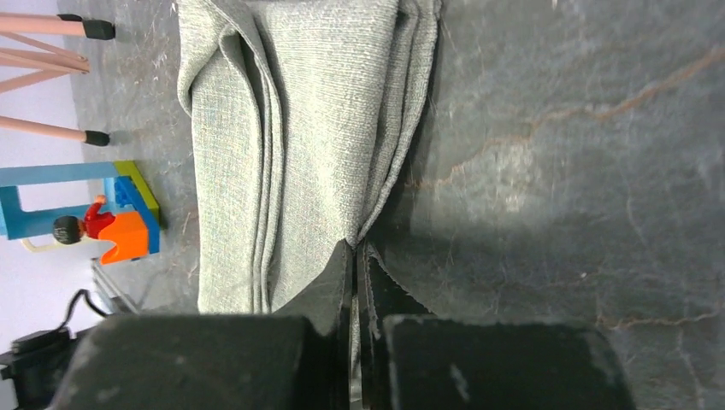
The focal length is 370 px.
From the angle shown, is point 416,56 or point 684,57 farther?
point 416,56

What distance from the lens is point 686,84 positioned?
82 millimetres

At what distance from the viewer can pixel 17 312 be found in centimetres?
68.0

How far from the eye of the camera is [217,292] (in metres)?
0.212

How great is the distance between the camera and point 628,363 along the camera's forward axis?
9.8 cm

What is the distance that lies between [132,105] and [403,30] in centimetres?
37.2

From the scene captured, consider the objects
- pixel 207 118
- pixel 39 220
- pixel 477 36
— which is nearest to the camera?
pixel 477 36

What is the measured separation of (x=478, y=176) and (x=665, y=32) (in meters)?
0.057

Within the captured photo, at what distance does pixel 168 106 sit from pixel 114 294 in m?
0.471

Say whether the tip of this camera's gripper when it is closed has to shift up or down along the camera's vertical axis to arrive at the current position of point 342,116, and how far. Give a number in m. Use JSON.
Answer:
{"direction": "up", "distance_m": 0.049}

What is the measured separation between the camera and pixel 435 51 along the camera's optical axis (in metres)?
0.125

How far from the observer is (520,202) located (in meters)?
0.112

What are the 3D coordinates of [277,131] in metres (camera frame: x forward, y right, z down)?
(0.176, -0.040, -0.036)

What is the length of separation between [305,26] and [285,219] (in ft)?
0.293

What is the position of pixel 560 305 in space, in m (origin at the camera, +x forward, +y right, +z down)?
(0.108, 0.059, 0.029)

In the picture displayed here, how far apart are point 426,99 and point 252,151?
99 mm

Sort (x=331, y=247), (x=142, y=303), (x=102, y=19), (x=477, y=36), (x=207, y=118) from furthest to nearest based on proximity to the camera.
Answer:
(x=142, y=303)
(x=102, y=19)
(x=207, y=118)
(x=331, y=247)
(x=477, y=36)

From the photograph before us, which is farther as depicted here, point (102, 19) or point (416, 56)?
point (102, 19)

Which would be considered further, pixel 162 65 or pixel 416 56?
pixel 162 65

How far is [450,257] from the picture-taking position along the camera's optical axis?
13.3 centimetres

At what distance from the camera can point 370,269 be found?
0.356 ft

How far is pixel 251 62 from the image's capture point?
0.601ft

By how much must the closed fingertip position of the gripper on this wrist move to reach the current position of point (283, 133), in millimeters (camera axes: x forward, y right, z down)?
(28, -36, -52)

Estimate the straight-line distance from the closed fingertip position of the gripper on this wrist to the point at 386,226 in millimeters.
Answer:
15

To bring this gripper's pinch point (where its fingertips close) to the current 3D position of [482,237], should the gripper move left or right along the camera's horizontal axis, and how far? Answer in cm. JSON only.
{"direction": "right", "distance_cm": 4.2}

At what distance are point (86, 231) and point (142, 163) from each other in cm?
9.0

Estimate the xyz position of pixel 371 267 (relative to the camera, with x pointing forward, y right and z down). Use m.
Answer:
(0.111, 0.003, 0.018)
